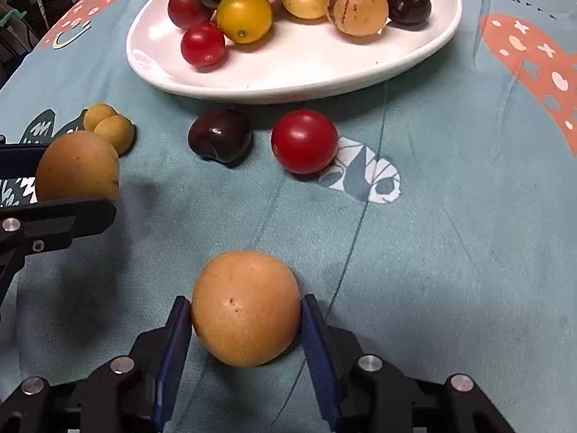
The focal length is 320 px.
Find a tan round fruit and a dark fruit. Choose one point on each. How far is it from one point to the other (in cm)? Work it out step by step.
Tan round fruit: pixel (244, 295), depth ≈ 10.5 cm
Dark fruit: pixel (218, 134), depth ≈ 15.3 cm
Offset in the image plane ≈ 7.0 cm
Depth offset = 15.3 − 10.5 = 4.8 cm
Straight-line distance = √(offset in the image plane² + depth offset²) = √(7.0² + 4.8²) = 8.5 cm
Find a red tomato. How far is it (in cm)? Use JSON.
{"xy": [304, 137], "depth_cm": 13.4}
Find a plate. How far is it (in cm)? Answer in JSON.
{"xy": [301, 60], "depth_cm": 17.8}
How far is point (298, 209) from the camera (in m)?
0.145
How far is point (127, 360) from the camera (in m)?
0.078
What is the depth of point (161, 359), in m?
0.081
